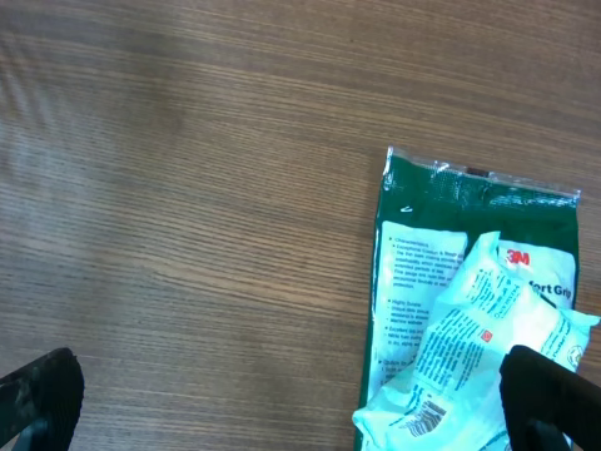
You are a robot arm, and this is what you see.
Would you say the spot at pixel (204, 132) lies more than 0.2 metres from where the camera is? yes
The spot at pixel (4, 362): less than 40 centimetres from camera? yes
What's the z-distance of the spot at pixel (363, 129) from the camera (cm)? roughly 25.3 centimetres
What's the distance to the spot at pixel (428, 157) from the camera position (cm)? roughly 25.7 centimetres
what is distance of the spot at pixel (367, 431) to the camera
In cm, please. roughly 19.5 centimetres
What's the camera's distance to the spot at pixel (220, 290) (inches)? roughly 8.9 inches
